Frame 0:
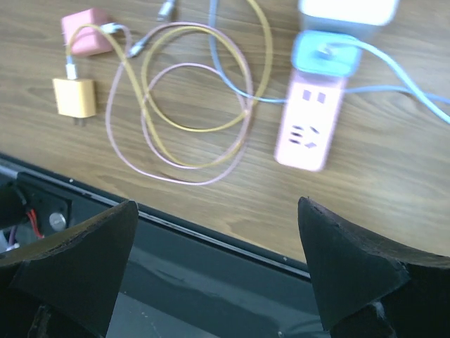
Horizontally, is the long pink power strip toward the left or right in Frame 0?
Right
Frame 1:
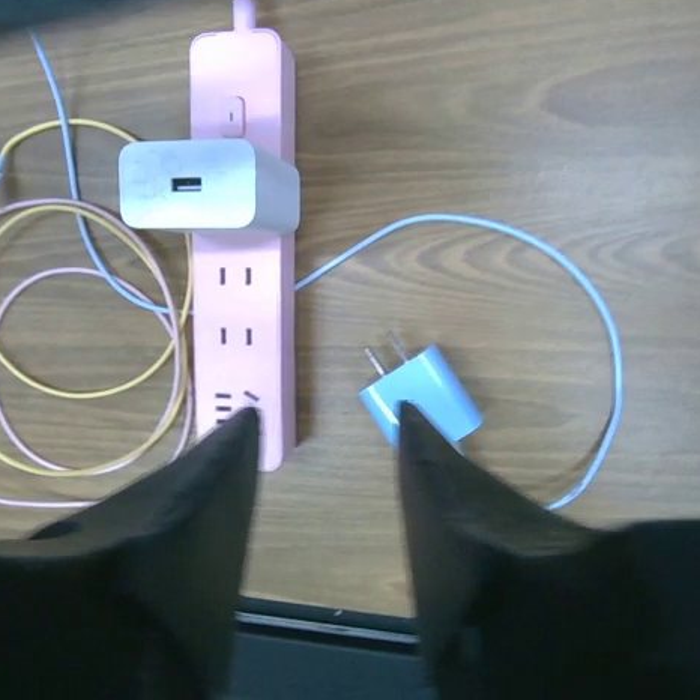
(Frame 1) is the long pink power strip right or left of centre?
Left
